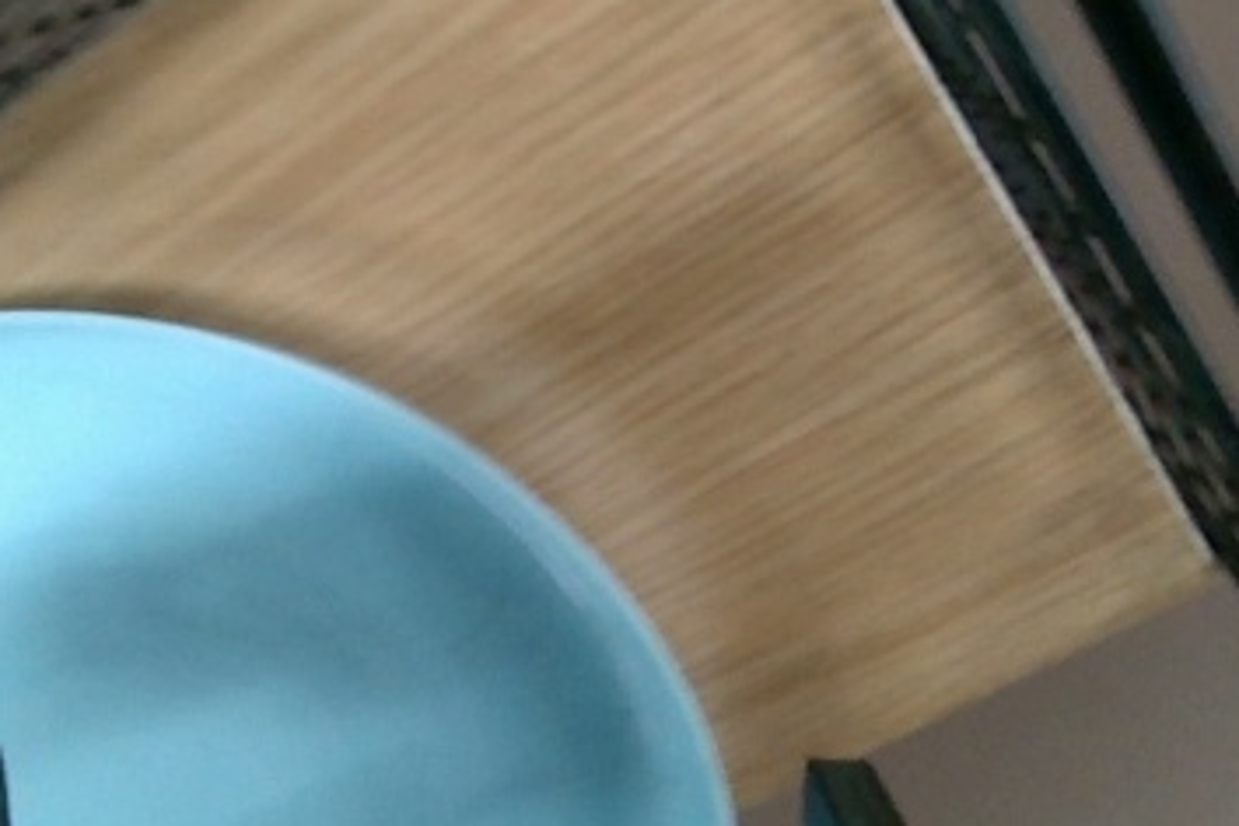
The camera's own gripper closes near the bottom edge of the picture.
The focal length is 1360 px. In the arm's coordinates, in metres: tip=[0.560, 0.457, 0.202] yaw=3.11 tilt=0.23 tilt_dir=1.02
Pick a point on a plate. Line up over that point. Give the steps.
Plate: pixel (372, 820)
Spot straight below the gripper: (459, 641)
Error right in the picture ≈ -0.014 m
Error up in the picture ≈ -0.032 m
Picture right, in the arm's axes = (cos(yaw), sin(yaw)) = (cos(3.11), sin(3.11)) = (-1.000, 0.032)
Picture up, in the arm's axes = (-sin(yaw), cos(yaw)) = (-0.032, -1.000)
Move = error right * picture right + error up * picture up = -0.014 * (-1.000, 0.032) + (-0.032) * (-0.032, -1.000) = (0.015, 0.032) m
New position = tip + move = (0.560, 0.457) + (0.015, 0.032) = (0.575, 0.489) m
Distance to move = sqrt(0.015^2 + 0.032^2) = 0.035 m
Lined up before the move (within 0.02 m)? 0.035 >= 0.02, so no
